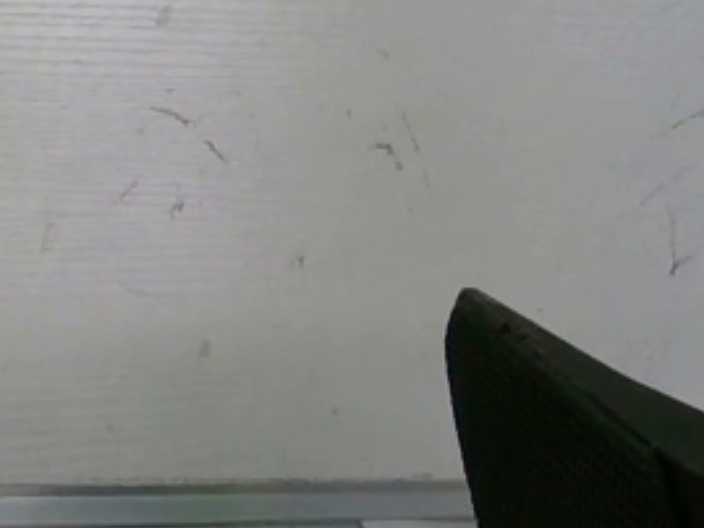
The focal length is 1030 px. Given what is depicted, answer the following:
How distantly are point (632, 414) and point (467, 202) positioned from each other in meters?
0.313

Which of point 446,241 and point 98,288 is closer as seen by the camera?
point 98,288

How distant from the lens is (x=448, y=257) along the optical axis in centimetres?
41.2

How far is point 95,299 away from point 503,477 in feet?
0.913

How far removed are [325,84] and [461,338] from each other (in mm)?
269

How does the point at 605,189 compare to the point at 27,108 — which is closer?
the point at 27,108

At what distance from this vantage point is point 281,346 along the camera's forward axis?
15.63 inches

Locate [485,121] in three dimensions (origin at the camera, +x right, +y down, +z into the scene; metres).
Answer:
(0.051, -0.057, 0.416)

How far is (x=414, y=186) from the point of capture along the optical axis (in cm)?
41.0

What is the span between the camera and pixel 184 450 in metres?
0.388

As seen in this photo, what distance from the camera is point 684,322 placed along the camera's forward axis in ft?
1.411

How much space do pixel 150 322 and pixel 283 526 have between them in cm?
9.3

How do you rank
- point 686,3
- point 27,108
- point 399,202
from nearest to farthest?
point 27,108, point 399,202, point 686,3

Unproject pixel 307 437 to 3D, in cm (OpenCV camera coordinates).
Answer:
(-1.8, 6.6, 39.8)

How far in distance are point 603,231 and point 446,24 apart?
10.2 centimetres

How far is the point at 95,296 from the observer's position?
1.256ft

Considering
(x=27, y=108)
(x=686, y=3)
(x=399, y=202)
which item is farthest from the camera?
(x=686, y=3)

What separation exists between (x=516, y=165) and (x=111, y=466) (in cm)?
19.6

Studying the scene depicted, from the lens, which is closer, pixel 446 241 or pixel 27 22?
pixel 27 22

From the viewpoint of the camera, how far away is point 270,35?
0.400 metres

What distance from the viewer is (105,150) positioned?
385 millimetres

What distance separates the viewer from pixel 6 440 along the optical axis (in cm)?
37.5

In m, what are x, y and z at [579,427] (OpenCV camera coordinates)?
(0.022, 0.016, 0.106)
